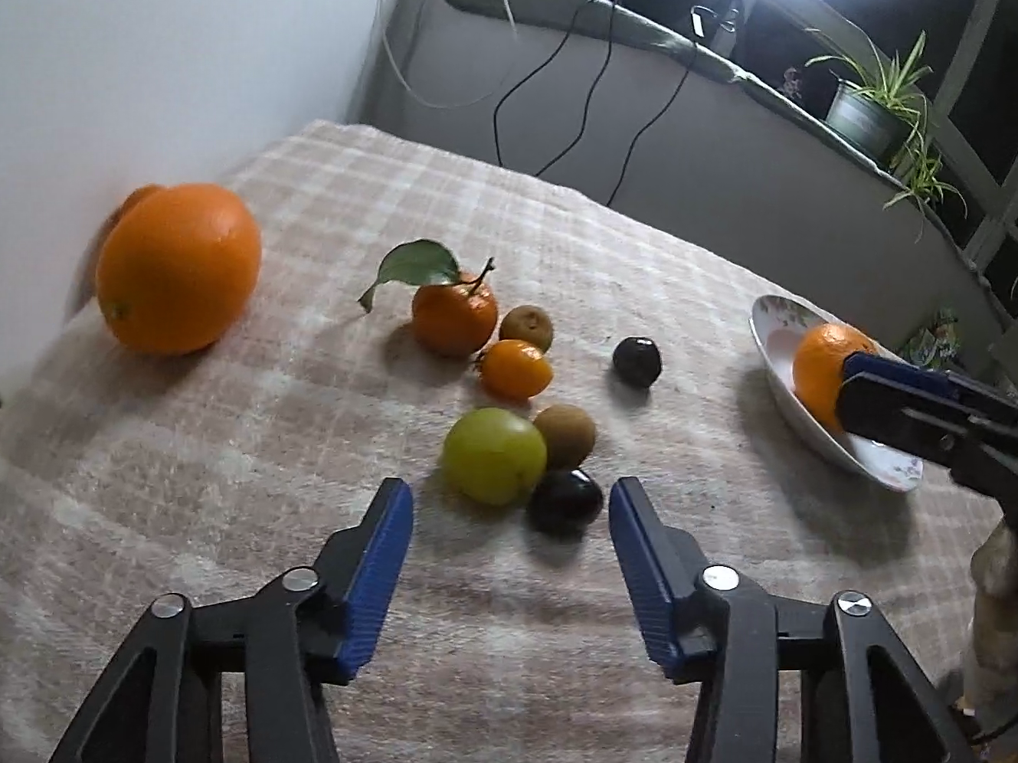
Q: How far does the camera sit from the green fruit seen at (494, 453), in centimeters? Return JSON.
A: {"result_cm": 14.9}
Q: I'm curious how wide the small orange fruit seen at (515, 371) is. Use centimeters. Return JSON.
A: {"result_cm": 2.7}
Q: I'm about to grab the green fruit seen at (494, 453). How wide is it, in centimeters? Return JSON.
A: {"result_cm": 3.4}
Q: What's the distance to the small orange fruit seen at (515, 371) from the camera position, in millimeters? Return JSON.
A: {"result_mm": 193}
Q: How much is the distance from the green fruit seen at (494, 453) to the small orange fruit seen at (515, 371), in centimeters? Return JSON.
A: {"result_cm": 5.2}
